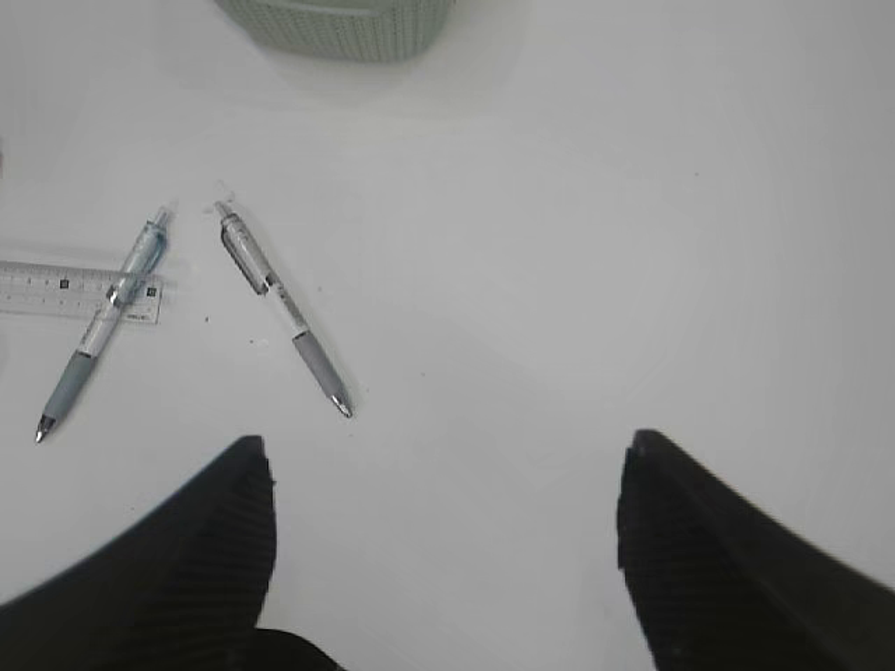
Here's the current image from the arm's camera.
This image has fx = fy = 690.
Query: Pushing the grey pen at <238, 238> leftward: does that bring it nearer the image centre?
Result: No.
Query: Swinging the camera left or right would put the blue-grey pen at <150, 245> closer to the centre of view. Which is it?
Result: Left.
